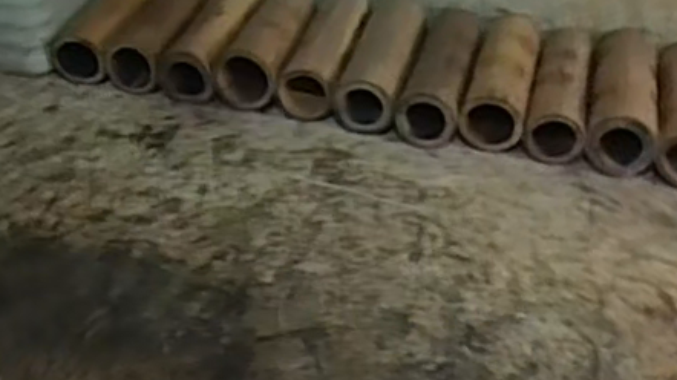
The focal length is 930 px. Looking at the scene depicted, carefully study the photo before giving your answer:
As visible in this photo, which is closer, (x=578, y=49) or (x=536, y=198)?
(x=536, y=198)

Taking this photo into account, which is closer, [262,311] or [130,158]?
[262,311]

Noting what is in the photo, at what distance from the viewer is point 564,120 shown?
0.804m

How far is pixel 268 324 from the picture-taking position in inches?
26.31

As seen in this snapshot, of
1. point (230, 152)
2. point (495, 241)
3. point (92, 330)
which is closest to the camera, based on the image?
point (92, 330)

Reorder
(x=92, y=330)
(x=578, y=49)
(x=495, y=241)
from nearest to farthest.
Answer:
(x=92, y=330)
(x=495, y=241)
(x=578, y=49)

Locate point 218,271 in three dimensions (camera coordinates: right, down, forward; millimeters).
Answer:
(-93, 63, 707)

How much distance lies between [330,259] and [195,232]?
112mm

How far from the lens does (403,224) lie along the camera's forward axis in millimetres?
756

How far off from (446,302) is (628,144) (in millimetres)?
233

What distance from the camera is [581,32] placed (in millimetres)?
949

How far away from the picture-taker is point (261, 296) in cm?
68.7

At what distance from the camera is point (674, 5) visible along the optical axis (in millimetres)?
919

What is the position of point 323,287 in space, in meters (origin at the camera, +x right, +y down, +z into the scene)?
(-0.011, 0.073, 0.698)

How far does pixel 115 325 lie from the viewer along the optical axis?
0.664 m

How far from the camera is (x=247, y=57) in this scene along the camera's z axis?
2.768 feet

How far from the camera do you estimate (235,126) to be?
852mm

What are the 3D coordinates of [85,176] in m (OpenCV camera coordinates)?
(-0.218, -0.011, 0.789)

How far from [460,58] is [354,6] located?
0.137 meters

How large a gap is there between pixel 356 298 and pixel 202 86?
29.3cm

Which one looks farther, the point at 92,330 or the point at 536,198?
the point at 536,198

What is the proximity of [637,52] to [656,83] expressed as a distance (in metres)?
0.053

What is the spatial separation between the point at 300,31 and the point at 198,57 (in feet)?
0.375
